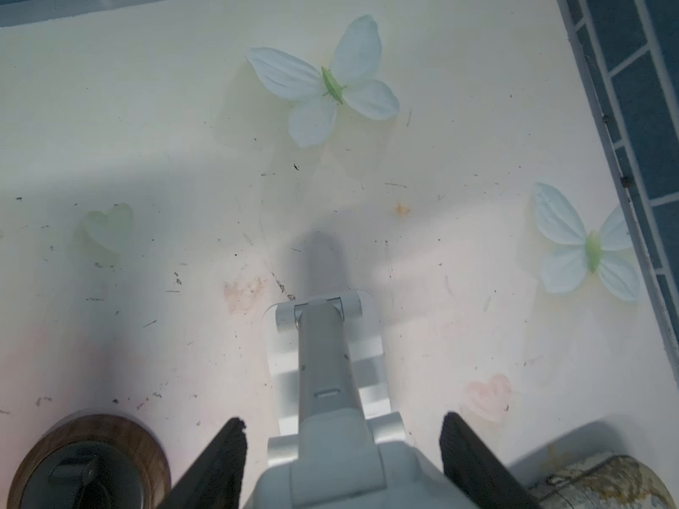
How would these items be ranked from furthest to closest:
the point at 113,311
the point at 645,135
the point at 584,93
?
the point at 645,135 → the point at 584,93 → the point at 113,311

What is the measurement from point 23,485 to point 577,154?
450 millimetres

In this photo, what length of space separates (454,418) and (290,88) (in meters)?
0.23

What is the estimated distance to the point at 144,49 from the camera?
0.723 ft

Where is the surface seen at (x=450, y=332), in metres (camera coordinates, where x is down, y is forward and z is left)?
(0.055, 0.215, -0.083)

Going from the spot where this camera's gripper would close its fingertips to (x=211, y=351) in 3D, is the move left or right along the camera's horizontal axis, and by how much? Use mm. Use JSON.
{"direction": "left", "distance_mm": 88}

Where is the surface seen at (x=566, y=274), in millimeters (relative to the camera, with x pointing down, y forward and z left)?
(15, 229, -181)

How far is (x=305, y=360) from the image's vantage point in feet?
0.37

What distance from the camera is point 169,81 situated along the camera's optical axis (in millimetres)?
219

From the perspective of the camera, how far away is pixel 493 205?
23.0 cm

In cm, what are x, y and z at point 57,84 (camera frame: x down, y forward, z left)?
(-11.4, 21.1, 20.3)

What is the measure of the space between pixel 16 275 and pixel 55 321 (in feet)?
0.13

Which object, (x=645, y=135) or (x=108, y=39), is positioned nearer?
(x=108, y=39)

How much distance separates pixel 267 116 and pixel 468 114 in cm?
16.1

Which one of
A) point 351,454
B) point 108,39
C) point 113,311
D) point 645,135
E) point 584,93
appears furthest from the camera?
point 645,135

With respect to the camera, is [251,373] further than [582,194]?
No

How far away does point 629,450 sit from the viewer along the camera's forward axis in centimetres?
21.6

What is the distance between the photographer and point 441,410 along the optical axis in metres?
0.21

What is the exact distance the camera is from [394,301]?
0.700ft

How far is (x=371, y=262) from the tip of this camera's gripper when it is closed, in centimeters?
13.5

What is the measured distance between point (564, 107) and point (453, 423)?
278 mm

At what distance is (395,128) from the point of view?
231 millimetres

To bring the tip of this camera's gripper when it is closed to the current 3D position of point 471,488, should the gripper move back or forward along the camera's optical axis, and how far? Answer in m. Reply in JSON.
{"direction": "back", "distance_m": 0.025}

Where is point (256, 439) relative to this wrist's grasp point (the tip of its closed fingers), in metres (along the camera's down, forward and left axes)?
(0.065, 0.101, 0.056)

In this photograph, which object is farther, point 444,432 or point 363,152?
point 363,152

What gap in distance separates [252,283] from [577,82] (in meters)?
0.31

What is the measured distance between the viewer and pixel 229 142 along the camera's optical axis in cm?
21.7
